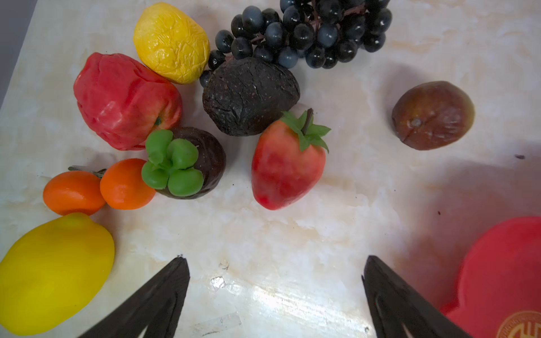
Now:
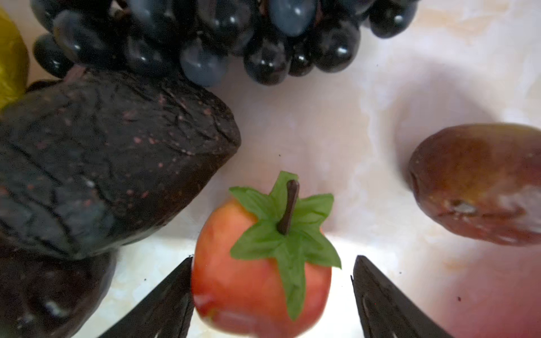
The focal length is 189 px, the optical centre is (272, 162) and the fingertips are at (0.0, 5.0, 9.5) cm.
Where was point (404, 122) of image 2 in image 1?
[388, 96]
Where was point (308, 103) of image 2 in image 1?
[333, 85]
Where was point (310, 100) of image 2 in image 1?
[334, 84]
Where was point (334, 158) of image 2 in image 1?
[348, 115]
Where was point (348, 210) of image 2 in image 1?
[358, 146]
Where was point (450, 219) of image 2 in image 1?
[413, 135]
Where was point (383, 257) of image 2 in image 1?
[382, 178]
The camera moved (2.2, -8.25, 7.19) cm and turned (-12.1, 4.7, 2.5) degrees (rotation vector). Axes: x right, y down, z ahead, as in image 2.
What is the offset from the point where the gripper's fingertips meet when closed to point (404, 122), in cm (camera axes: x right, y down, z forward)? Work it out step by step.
In image 1: (388, 96)
Lens distortion: small
Corrected for the turn = (388, 96) rotated by (12.1, -4.7, -2.5) degrees = (374, 46)
Disparity in y = 46 - 122 = -76 px
Pixels from centre = 46 - 162 = -116 px
Depth = (focal length × move down - pixels from centre × move ahead) / disparity = (189 × (-8.25) - (-116) × 7.19) / (-76) = (-1559.25 - (-834.04)) / (-76) = -725.21 / (-76) = 9.5 cm
Right of the camera = (x - centre x) × depth / focal length = (404 - 272) × 9.5 / 189 = 6.6 cm
Down from the camera = (y - centre y) × depth / focal length = (122 - 162) × 9.5 / 189 = -2.0 cm
Offset = (right, down, depth) - fingertips = (6.6, -2.0, 9.5) - (0.0, 5.0, 9.5) = (6.6, -7.0, 0.0) cm
Between the fingers? no
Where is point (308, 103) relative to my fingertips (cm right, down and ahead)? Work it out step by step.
In image 1: (333, 85)
Lens distortion: small, but non-square pixels can throw off triangulation
Estimated depth ≈ 10.1 cm
Right of the camera ≈ 1.9 cm
Down from the camera ≈ -2.9 cm
Offset = (right, down, depth) - fingertips = (1.9, -2.9, 10.1) - (0.0, 5.0, 9.5) = (1.9, -7.9, 0.6) cm
Between the fingers? no
